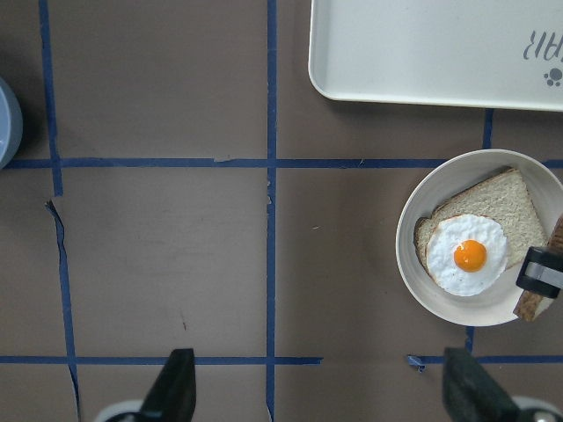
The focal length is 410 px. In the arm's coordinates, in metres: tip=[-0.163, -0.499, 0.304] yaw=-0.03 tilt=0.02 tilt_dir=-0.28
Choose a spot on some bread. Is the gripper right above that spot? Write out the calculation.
Bread: at (501, 198)
Where the gripper would land: (291, 230)
Offset right in the picture ~ 0.230 m
Offset up in the picture ~ 0.034 m
Picture right, in the arm's axes = (cos(yaw), sin(yaw)) = (cos(-0.03), sin(-0.03)) = (1.000, -0.030)
Picture up, in the arm's axes = (-sin(yaw), cos(yaw)) = (0.030, 1.000)
Move = offset right * picture right + offset up * picture up = 0.230 * (1.000, -0.030) + 0.034 * (0.030, 1.000) = (0.231, 0.027) m
Goal = tip + move = (-0.163, -0.499) + (0.231, 0.027) = (0.068, -0.472) m
Distance to move = sqrt(0.231**2 + 0.027**2) = 0.233 m
Lined up (within 0.02 m)? 0.233 >= 0.02, so no
